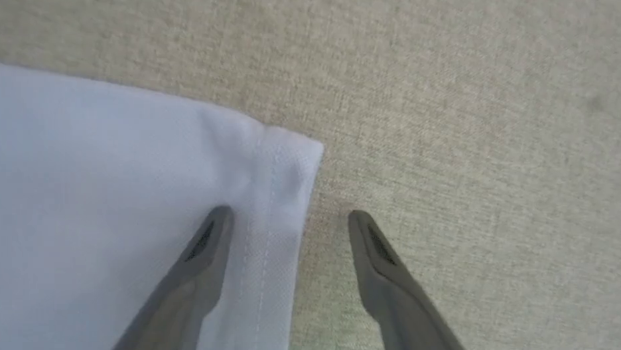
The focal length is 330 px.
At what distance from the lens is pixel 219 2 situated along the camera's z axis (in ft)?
0.31

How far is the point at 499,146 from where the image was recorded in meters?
0.12

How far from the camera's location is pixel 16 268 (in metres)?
0.08

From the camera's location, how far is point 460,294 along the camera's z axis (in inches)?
4.76

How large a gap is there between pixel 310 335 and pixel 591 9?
16.7cm

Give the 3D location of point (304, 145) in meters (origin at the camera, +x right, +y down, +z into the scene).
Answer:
(-0.002, -0.009, 0.100)

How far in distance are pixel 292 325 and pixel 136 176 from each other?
0.07 metres

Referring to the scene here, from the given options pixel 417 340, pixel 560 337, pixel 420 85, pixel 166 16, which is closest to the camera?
pixel 417 340

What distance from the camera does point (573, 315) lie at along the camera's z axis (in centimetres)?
13.8

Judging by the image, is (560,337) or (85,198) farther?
(560,337)

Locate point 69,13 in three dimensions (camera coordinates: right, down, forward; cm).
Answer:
(-6.5, -4.4, 8.2)

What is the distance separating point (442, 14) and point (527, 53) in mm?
38

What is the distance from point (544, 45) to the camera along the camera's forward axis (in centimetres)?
13.1

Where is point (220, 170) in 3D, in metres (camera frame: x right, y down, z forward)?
(-0.026, -0.001, 0.094)

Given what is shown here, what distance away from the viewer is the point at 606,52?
0.14 meters

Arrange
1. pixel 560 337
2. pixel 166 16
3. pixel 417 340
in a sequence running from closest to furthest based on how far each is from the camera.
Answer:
1. pixel 417 340
2. pixel 166 16
3. pixel 560 337

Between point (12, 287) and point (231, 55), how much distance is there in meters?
0.09

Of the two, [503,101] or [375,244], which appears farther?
[503,101]

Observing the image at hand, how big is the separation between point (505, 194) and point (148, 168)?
0.404 ft

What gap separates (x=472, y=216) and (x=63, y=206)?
0.13 m

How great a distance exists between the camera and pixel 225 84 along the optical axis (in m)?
0.10

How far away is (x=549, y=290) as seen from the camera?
0.13 metres

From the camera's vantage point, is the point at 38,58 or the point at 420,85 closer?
the point at 38,58
